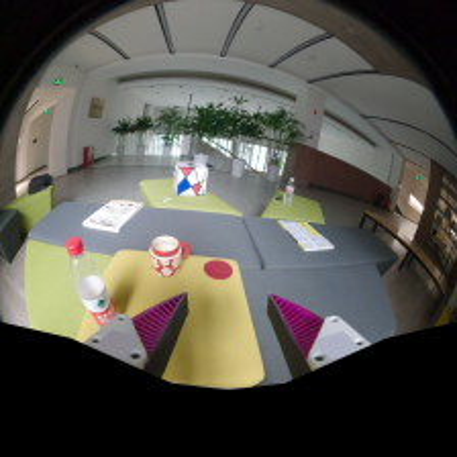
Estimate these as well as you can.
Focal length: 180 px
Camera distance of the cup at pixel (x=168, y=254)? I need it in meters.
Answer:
Maybe 0.444 meters.
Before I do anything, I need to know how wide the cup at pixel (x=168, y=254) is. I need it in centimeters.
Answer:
The cup at pixel (x=168, y=254): about 9.6 centimeters.
